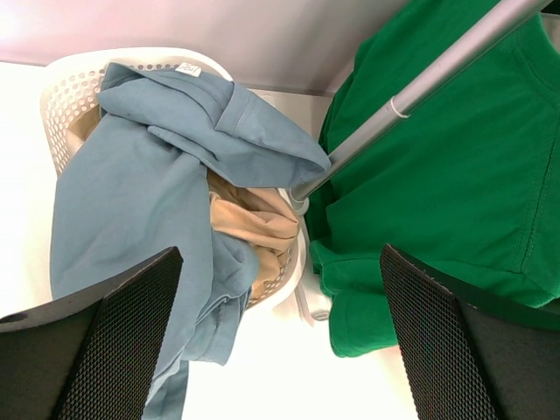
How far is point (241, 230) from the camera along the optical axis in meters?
0.384

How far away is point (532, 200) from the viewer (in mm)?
207

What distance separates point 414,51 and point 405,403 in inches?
18.31

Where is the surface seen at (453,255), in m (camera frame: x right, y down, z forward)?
(0.126, 0.032, 0.252)

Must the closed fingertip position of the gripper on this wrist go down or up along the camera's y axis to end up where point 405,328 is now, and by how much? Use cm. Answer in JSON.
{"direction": "down", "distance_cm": 2.3}

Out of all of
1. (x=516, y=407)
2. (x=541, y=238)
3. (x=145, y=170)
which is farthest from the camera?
(x=145, y=170)

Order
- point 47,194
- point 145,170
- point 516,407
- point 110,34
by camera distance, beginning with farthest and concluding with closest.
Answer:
point 110,34 → point 47,194 → point 145,170 → point 516,407

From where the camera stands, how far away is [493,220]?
22.9 centimetres

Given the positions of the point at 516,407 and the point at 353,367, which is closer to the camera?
the point at 516,407

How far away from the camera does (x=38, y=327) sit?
6.6 cm

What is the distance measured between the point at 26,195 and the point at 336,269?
36.9 centimetres

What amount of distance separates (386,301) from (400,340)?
0.174 meters

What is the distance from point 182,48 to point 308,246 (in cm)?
34.1

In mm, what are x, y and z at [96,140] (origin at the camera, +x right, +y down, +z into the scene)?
(-201, -78, 366)

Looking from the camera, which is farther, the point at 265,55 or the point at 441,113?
the point at 265,55

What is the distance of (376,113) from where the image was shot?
326 millimetres

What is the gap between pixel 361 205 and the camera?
0.388 metres

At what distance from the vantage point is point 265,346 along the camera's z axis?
44.1cm

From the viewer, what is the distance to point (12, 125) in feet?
1.379

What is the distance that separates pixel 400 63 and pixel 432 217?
201mm

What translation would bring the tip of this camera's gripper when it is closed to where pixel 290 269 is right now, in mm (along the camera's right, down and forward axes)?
(11, 50, 257)

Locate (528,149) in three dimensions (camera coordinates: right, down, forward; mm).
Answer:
(160, -41, 220)

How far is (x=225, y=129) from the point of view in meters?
0.386

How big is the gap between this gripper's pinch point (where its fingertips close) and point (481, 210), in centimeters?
17.1

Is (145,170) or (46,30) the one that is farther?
(46,30)

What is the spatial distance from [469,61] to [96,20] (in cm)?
43.5

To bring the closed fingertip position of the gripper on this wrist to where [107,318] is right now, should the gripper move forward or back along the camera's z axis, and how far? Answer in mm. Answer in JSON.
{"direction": "back", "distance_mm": 62}
